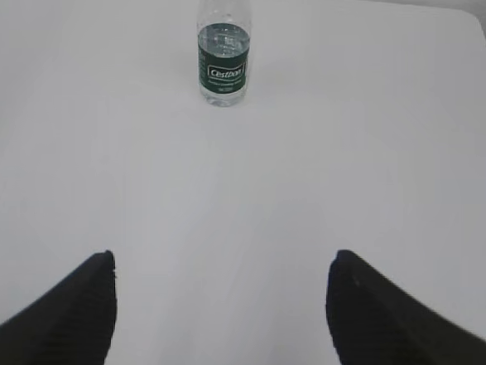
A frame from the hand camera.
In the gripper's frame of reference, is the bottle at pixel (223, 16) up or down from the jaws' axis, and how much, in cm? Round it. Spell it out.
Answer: Five centimetres up
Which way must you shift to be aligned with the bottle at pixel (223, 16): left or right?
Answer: Right
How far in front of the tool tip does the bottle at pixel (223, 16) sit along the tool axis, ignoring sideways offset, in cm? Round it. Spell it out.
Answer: Thirty-four centimetres
